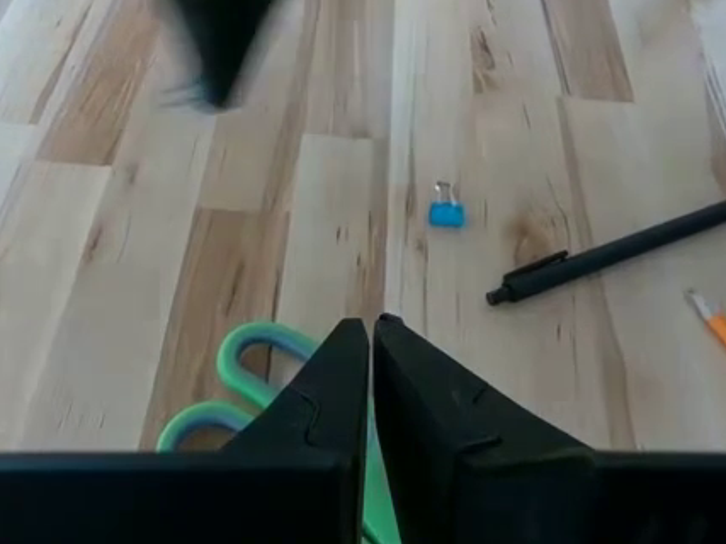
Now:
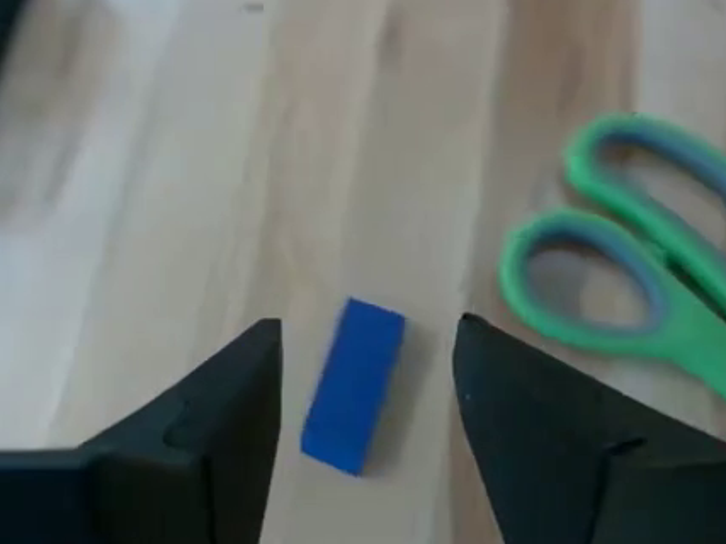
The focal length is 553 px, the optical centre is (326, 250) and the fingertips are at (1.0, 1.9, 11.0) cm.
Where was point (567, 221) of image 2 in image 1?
[211, 413]
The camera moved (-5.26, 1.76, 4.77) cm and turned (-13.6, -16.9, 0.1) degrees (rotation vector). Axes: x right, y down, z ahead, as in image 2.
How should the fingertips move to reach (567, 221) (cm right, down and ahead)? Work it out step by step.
Match in image 1: (211, 413)
Lens distortion: small
With the camera's turn undone = (211, 413) rotated by (13.6, 16.9, -0.1) degrees = (378, 275)
Disparity in x = 378 - 567 = -189 px
Pixels from centre = 378 - 326 = 52 px
Depth = (focal length × move right - pixels from centre × move ahead) / disparity = (553 × (-5.26) - 52 × 4.77) / (-189) = (-2908.78 - 248.04) / (-189) = -3156.82 / (-189) = 16.7 cm
Right of the camera = (x - centre x) × depth / focal length = (567 - 326) × 16.7 / 553 = 7.3 cm
Down from the camera = (y - centre y) × depth / focal length = (221 - 250) × 16.7 / 553 = -0.9 cm
From the fingertips = (right, down, depth) - fingertips = (7.3, -0.9, 16.7) - (1.0, 1.9, 11.0) = (6.3, -2.8, 5.7) cm
Between the fingers? no
